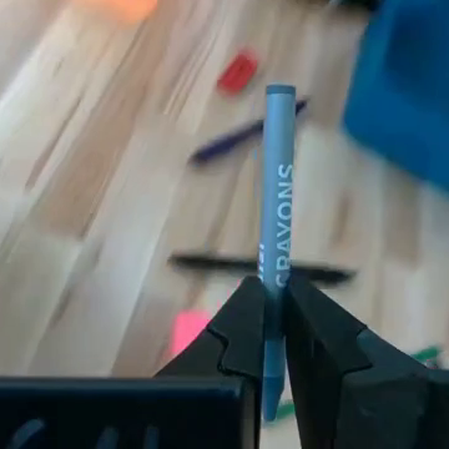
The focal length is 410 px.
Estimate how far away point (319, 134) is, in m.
0.376
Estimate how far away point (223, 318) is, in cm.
7.9
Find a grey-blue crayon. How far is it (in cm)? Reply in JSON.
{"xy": [280, 117], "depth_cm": 9.7}
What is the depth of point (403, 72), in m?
0.457
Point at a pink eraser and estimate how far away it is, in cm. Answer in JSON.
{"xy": [191, 319], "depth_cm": 26.8}
